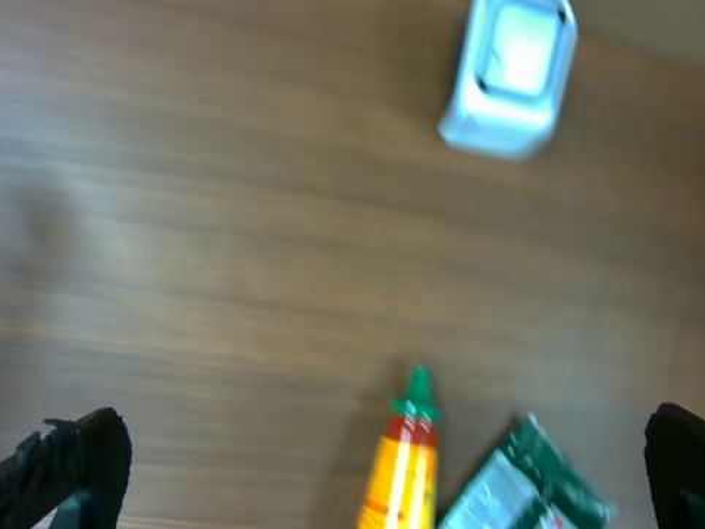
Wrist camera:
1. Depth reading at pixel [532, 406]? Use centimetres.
around 43.5cm
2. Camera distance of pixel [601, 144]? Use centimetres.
around 47.5cm
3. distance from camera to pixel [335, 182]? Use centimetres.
around 42.9cm
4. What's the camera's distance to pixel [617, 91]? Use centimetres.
around 48.5cm
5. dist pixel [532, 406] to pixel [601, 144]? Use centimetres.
around 27.8cm
